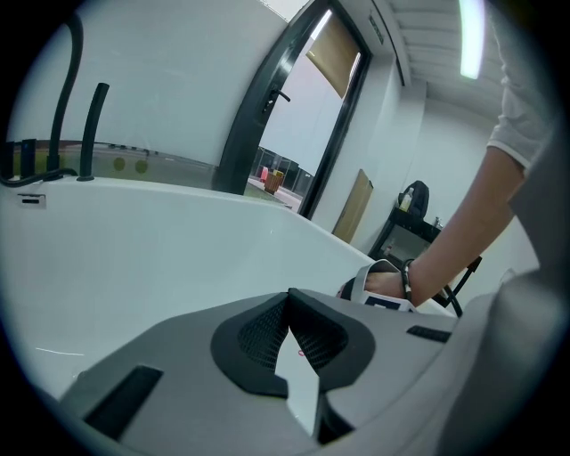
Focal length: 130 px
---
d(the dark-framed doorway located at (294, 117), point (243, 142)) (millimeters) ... 429
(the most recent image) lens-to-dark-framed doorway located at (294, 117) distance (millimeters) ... 792
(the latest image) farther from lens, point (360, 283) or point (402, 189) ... point (402, 189)
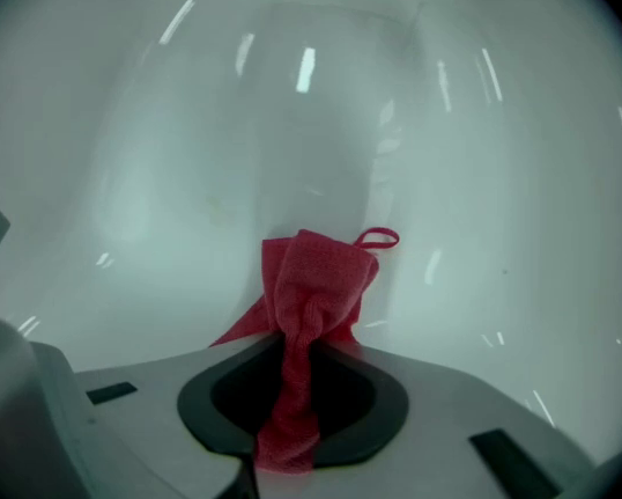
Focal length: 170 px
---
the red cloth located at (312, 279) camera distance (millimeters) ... 105
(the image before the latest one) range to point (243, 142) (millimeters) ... 690
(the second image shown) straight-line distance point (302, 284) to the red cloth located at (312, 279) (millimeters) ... 7
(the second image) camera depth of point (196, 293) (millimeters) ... 127
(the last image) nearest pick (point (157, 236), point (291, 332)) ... point (291, 332)
